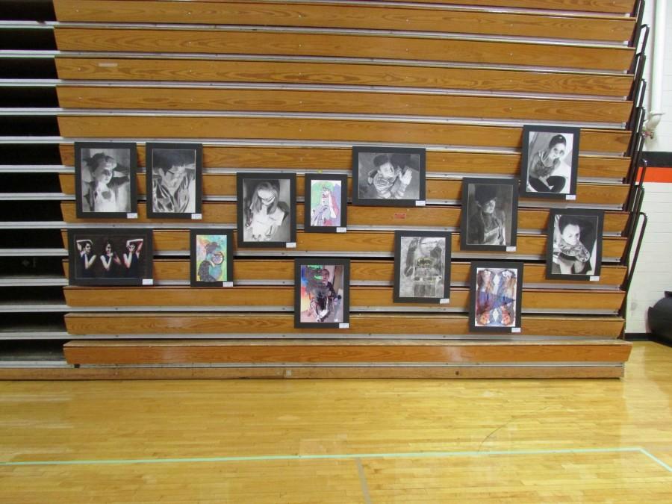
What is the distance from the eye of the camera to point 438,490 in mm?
1912

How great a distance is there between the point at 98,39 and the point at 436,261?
3124 mm

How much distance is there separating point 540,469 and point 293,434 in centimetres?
132

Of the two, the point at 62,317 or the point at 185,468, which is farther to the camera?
the point at 62,317

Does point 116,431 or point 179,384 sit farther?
point 179,384

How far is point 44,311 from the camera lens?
10.7 feet

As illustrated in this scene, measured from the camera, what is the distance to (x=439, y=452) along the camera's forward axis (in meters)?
2.22

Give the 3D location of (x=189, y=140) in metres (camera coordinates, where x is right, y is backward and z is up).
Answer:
(-1.14, -3.17, 0.87)

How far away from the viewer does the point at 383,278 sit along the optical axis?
3252mm

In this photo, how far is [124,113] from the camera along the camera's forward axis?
315 centimetres

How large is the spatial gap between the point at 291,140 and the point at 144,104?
1.16 metres

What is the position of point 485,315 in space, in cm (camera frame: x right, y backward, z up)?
(121, -329, -51)

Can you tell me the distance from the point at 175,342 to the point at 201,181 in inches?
50.4

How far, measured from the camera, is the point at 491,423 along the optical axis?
2543 millimetres

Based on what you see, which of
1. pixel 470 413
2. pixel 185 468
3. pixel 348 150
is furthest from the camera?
pixel 348 150

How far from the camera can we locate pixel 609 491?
6.35 feet

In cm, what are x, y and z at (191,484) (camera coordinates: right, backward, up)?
(-68, -193, -110)

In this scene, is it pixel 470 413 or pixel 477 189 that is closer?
pixel 470 413

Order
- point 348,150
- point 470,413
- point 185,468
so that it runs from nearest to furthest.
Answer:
point 185,468
point 470,413
point 348,150

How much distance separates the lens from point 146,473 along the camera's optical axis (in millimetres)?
2010

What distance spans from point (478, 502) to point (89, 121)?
3.55 metres

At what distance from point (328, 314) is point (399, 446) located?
1.20 meters

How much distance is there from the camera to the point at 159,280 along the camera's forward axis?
321 cm
